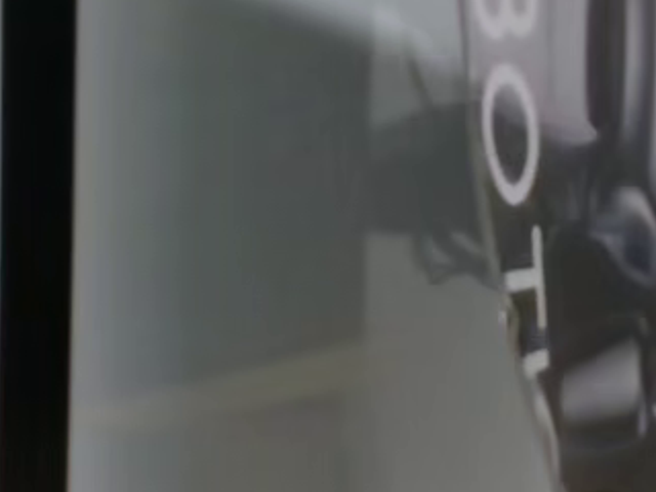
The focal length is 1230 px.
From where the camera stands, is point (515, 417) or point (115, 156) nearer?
point (115, 156)

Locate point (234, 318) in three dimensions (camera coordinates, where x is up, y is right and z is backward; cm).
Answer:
(-1.4, -1.8, -24.0)

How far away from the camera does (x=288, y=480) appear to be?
0.834ft

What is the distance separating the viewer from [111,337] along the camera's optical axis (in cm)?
21.5

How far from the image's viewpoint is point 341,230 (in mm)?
265

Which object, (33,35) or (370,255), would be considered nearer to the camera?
(33,35)

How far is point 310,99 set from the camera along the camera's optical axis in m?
0.26

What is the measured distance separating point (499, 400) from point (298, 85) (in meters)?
0.11

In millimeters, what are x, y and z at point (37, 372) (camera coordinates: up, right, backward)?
(-21, -48, -203)

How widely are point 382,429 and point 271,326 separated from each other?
0.05 metres

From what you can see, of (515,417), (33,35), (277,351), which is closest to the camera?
(33,35)

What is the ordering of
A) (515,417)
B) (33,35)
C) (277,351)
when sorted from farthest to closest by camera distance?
(515,417) → (277,351) → (33,35)

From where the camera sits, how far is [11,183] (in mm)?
197

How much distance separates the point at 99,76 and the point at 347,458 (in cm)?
10.5

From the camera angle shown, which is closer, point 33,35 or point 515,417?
point 33,35

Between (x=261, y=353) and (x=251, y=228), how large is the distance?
2.5 cm

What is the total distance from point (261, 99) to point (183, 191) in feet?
0.09

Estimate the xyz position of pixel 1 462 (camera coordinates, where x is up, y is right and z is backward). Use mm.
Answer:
(-35, -53, -198)

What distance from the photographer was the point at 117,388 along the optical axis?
21.7 centimetres

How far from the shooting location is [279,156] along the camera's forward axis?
249 millimetres

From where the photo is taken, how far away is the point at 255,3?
0.790 feet

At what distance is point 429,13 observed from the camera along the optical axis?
28.5cm
